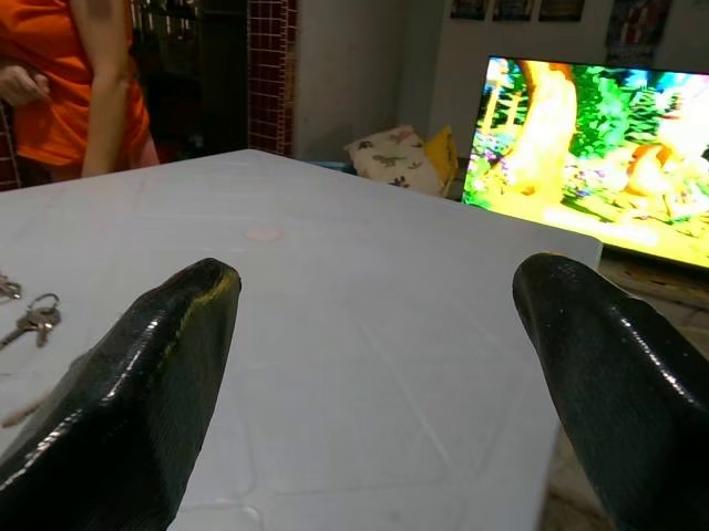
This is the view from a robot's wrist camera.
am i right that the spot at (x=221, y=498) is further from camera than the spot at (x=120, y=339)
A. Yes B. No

A. Yes

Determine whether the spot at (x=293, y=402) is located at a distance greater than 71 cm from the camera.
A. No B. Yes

A. No

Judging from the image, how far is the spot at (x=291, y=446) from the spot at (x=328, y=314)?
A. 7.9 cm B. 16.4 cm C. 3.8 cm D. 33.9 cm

B. 16.4 cm

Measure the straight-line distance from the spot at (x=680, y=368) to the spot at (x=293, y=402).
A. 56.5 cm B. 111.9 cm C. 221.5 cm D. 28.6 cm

D. 28.6 cm

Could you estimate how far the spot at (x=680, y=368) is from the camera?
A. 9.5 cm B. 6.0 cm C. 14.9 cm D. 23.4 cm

B. 6.0 cm

